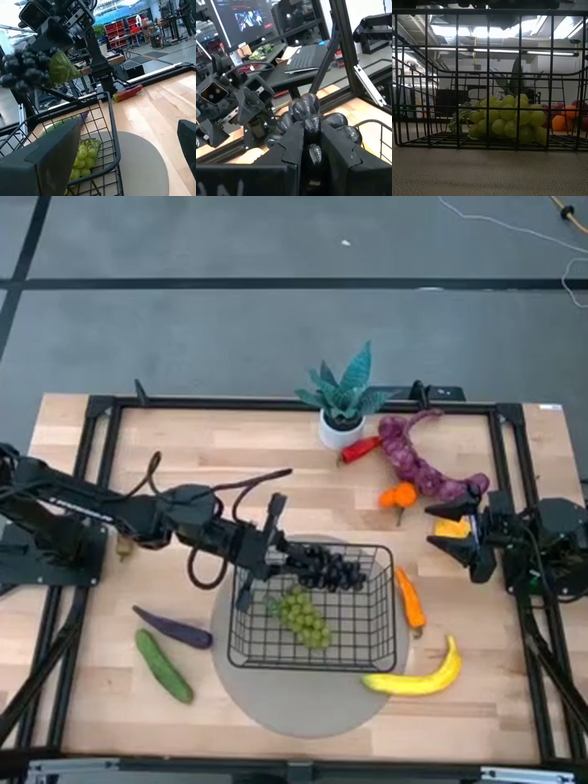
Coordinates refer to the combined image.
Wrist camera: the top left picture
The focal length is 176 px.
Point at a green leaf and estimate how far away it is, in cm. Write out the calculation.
Position in the image: (62, 64)
Edges: (50, 60), (68, 81)
Size in the image = sqrt((68 - 50)^2 + (81 - 60)^2) = 28 px
True size ≈ 4.1 cm
Distance = focal length * true size / size in the image = 176 * 4.1 / 28 = 25.8 cm
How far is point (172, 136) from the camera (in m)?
0.399
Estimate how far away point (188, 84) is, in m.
0.656
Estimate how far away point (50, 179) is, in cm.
6.5
